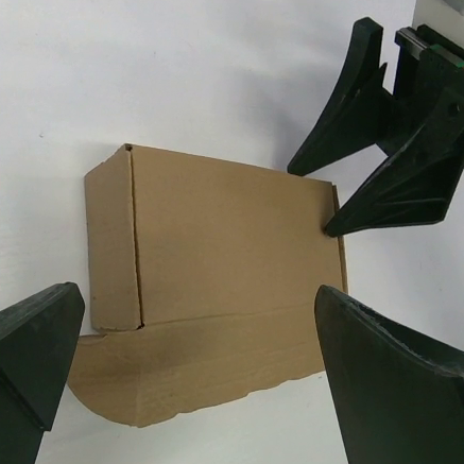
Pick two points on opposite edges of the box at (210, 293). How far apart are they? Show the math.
Physical size ~ 13.6 cm
Edges: (201, 406), (221, 161)
Size in pixels = sqrt((221 - 201)**2 + (406 - 161)**2) = 246 px
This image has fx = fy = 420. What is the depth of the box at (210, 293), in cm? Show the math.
Depth = focal length * physical size / size in pixels = 420 * 13.6 / 246 = 23.2 cm
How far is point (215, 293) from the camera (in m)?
0.229
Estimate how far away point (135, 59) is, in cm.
28.3
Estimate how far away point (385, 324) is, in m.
0.102
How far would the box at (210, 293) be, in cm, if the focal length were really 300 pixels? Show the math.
Depth = focal length * physical size / size in pixels = 300 * 13.6 / 246 = 16.6 cm
